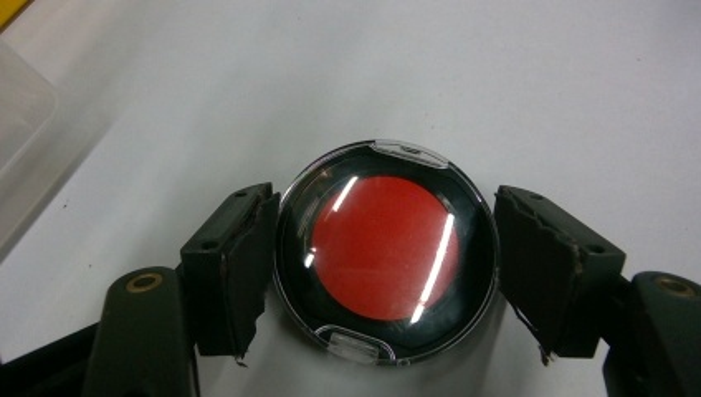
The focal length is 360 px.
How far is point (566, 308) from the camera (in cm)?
6.2
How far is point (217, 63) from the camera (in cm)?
12.9
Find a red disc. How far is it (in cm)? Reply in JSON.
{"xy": [382, 255], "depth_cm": 8.7}
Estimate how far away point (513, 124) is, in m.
0.12
